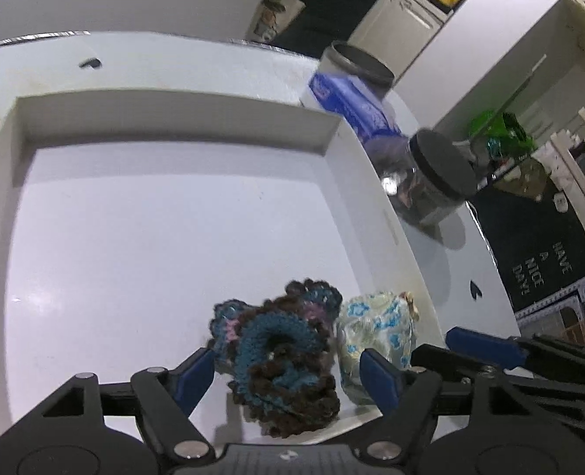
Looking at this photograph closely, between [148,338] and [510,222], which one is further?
[510,222]

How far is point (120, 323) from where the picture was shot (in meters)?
0.183

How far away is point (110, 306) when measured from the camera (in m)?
0.185

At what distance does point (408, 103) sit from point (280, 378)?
6.266 ft

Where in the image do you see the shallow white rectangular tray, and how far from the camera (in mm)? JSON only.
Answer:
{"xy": [156, 109], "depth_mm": 254}

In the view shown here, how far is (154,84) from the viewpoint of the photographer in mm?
318

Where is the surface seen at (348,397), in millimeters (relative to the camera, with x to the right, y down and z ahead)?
(41, 114, 213)

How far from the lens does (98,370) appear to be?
161 millimetres

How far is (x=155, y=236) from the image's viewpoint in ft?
0.738

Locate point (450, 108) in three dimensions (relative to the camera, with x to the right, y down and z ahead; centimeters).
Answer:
(81.0, -69.2, 145.9)

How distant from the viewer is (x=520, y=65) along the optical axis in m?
1.167

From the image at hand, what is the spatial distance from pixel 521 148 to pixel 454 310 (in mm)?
1560

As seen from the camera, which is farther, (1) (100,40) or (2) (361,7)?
(2) (361,7)

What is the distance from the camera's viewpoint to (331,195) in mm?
327

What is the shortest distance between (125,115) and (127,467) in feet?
0.904

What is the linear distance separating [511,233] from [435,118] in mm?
713

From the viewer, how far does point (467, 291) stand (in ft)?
1.172

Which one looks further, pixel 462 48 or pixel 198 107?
pixel 462 48
